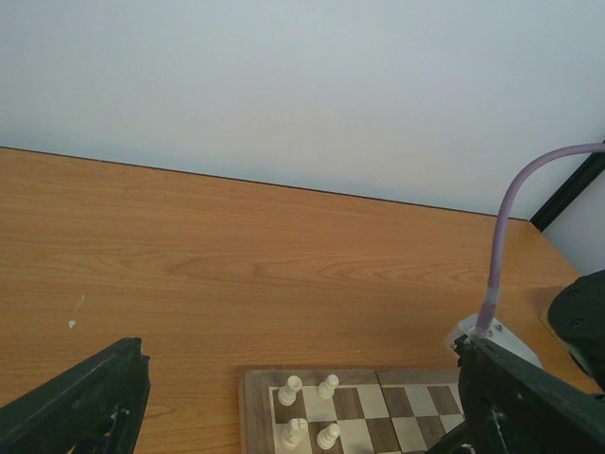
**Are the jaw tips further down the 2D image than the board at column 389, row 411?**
No.

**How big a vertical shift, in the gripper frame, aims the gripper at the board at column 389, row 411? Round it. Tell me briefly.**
25 cm down in the tool frame.

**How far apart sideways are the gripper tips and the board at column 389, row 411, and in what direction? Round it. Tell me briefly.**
9 cm to the right.

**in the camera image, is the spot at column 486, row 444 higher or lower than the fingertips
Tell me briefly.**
In the camera image, the spot at column 486, row 444 appears lower than the fingertips.

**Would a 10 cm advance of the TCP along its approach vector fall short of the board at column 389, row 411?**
Yes

